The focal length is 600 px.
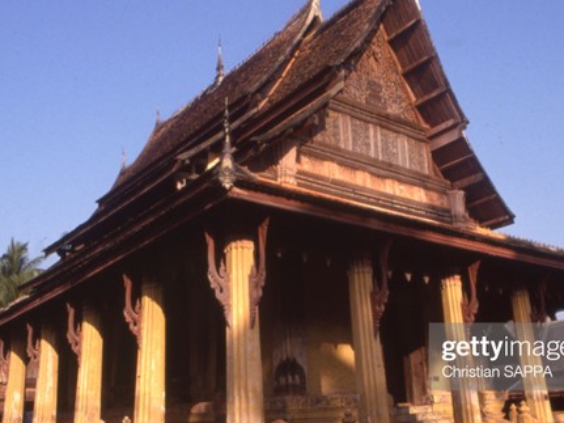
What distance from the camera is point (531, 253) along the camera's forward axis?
36.1ft

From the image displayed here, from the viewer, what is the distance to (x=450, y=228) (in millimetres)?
9751

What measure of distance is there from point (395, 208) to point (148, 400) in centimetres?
650

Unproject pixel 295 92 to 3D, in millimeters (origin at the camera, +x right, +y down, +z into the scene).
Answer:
(268, -2274, 11603)

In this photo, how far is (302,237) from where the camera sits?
356 inches

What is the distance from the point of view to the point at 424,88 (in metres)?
14.2

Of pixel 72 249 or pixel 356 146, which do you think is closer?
pixel 356 146

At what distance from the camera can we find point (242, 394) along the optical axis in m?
7.27

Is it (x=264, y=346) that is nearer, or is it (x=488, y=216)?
(x=264, y=346)

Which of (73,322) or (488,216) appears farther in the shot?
(488,216)

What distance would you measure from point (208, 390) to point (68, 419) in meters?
6.85

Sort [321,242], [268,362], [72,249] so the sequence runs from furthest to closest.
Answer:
[72,249] > [268,362] > [321,242]

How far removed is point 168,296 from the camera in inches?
511

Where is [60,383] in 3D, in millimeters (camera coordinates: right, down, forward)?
(-6679, 5213, 18471)

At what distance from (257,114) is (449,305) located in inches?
204

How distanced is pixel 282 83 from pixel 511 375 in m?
9.82

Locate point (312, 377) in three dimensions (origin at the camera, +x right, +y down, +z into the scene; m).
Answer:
(0.56, 3.08, 10.95)

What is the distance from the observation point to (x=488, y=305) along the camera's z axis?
1603 centimetres

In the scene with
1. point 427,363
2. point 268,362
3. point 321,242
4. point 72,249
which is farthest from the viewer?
point 72,249

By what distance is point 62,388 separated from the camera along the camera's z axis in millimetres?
18460

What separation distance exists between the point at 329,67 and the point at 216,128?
3237 mm

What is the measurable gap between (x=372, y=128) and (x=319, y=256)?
4.88 meters

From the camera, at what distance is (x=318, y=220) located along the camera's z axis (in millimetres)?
8558
